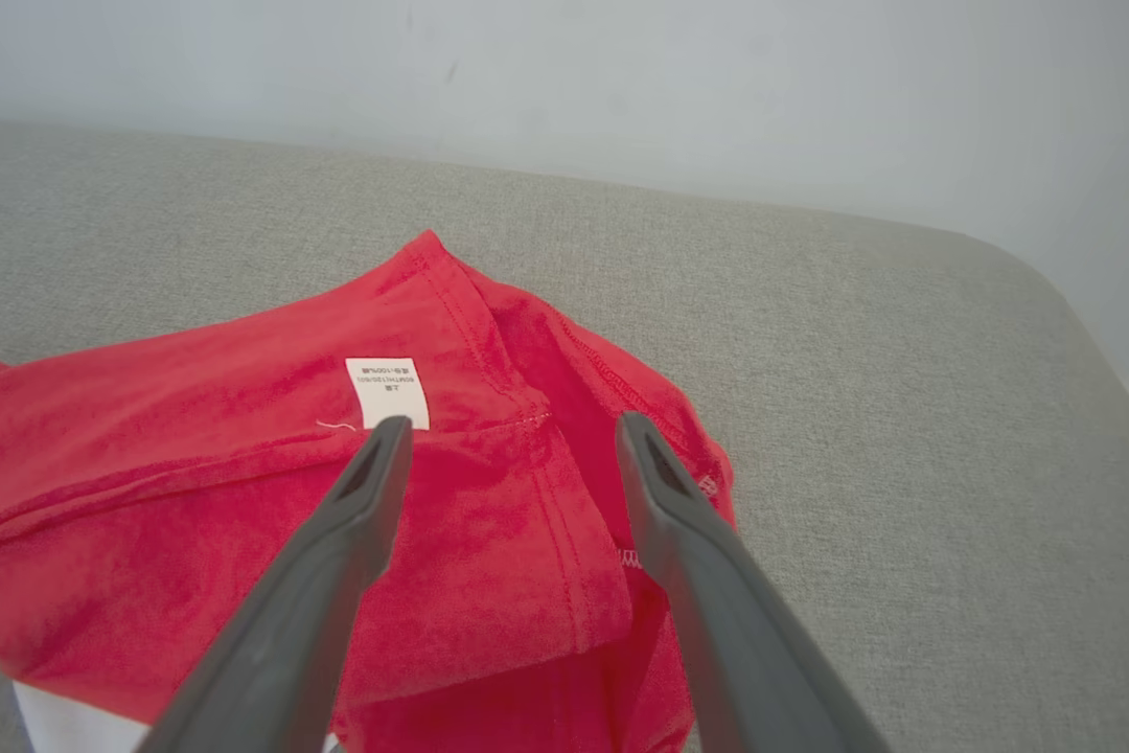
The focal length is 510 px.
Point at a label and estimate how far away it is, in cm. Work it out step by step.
Location: (387, 392)
Endpoints: (356, 393), (423, 393)
Size in pixels = 423 − 356 = 67 px
Actual size ≈ 2.6 cm
Depth = focal length × actual size ÷ size in pixels = 510 × 2.6 ÷ 67 = 19.8 cm
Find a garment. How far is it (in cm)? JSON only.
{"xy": [175, 459], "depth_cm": 17.3}
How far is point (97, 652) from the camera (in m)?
0.148
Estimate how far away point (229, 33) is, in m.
0.423
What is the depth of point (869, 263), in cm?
32.9
